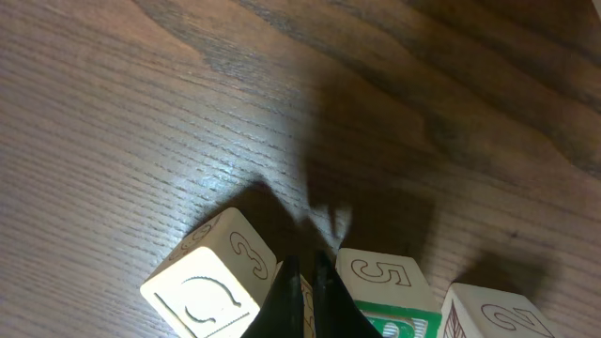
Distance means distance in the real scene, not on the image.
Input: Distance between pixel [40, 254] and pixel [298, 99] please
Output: 13.0 cm
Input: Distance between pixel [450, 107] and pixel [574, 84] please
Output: 3.9 cm
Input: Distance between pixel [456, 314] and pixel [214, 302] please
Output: 8.5 cm
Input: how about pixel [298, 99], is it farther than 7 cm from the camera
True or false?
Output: true
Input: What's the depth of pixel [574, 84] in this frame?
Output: 9.8 cm
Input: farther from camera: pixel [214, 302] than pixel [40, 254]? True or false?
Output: false
